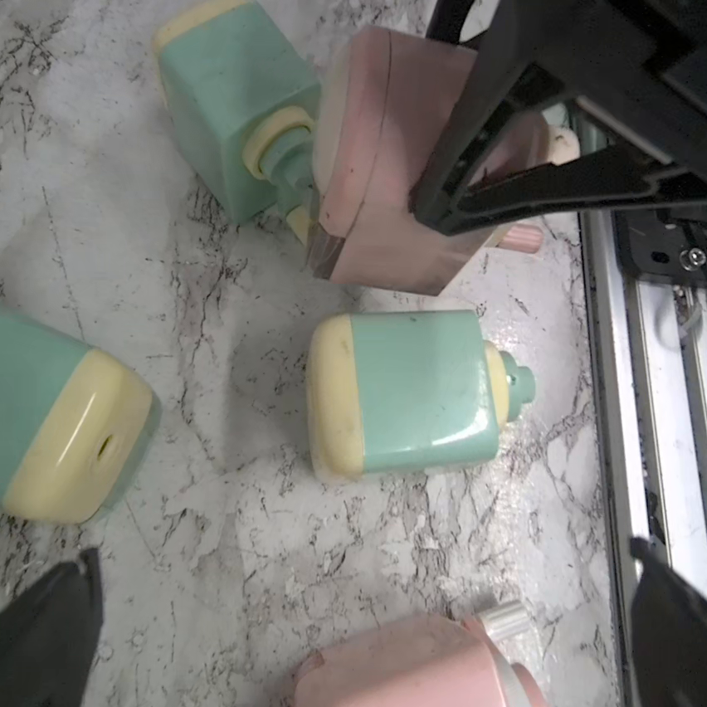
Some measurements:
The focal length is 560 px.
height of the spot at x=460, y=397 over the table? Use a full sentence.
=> Measured up from the table, the spot at x=460, y=397 is at 7.6 centimeters.
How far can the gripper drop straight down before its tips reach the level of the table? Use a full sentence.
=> The fingertips are 15.7 centimeters off the table.
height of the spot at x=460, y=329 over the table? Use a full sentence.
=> The spot at x=460, y=329 is 7.6 centimeters above the table.
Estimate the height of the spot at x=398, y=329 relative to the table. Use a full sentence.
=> The spot at x=398, y=329 is 7.6 centimeters above the table.
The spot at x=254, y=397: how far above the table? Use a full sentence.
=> Measured up from the table, the spot at x=254, y=397 is at 0.0 centimeters.
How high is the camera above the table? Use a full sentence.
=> The camera is 26.3 centimeters above the table.
